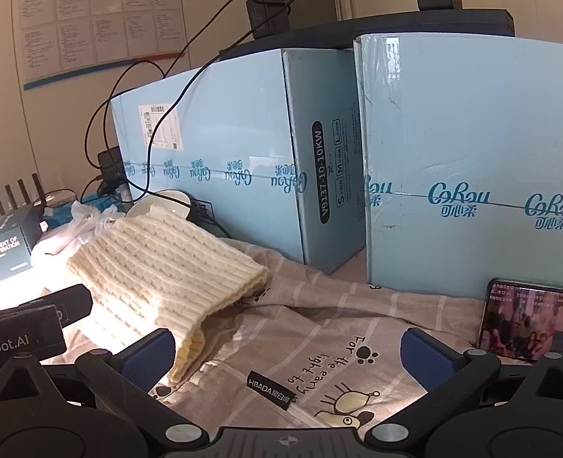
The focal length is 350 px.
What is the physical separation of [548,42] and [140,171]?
647mm

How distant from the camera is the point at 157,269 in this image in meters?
0.38

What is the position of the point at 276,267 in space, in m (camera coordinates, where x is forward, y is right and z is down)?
(0.382, -0.005, 0.041)

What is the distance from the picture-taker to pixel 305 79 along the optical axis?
33.3cm

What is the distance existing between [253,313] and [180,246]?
12.8 cm

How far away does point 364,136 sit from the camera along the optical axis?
0.953 ft

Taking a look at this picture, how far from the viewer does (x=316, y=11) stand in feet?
10.42

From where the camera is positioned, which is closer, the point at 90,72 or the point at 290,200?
the point at 290,200

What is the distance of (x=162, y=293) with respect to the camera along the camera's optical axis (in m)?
0.35

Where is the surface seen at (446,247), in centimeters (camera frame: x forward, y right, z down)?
(29.0, 14.7, 1.6)

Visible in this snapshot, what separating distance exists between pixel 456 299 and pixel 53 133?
2.03 metres

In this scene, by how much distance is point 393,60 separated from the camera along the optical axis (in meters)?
0.25

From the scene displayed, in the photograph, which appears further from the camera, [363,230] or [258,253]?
[363,230]

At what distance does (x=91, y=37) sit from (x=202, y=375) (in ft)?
6.98

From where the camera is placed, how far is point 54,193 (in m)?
1.64

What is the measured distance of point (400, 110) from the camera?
26.4 cm

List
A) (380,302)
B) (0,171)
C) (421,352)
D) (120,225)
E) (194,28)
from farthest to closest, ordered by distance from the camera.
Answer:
(194,28), (0,171), (120,225), (380,302), (421,352)

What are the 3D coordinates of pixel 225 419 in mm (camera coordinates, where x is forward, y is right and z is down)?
(246, -45, 150)

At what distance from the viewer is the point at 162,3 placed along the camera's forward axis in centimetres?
192.6

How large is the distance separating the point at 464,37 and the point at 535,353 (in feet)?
0.91

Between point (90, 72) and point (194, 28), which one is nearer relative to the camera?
point (90, 72)

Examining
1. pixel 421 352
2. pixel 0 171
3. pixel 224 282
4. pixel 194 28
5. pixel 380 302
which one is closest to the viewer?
pixel 421 352

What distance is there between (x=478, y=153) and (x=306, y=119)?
0.17 m
